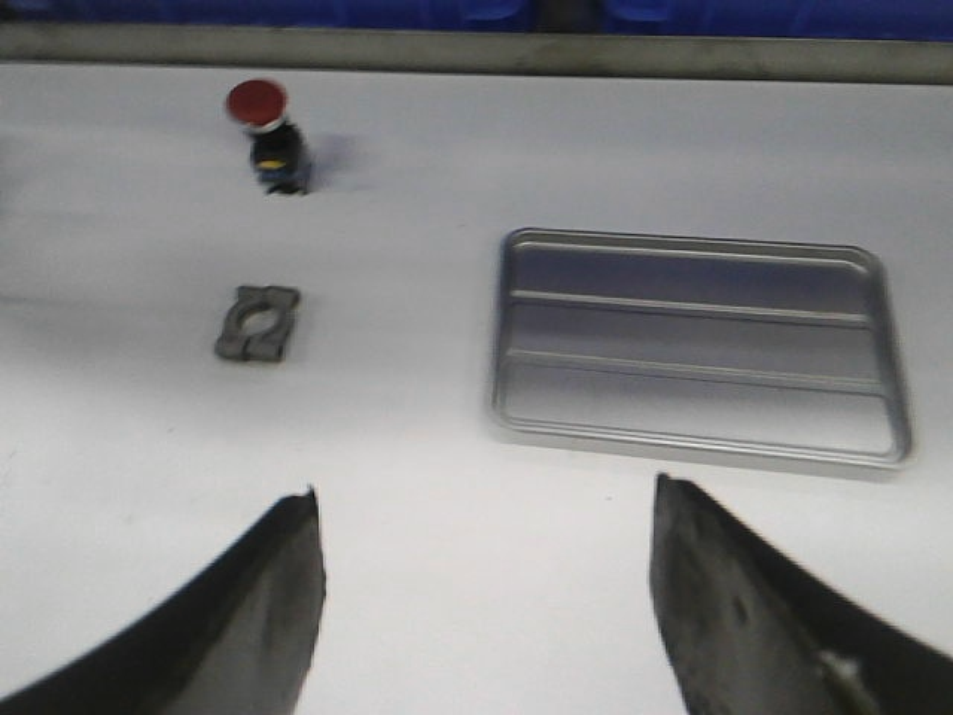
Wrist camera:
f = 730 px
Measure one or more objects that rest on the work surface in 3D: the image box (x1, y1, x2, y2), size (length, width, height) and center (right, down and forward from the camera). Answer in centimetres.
- black bottle with red cap: [225, 79, 311, 194]; [3.7, 3.6, 7.5]; [-13.4, -14.1, 48.8] cm

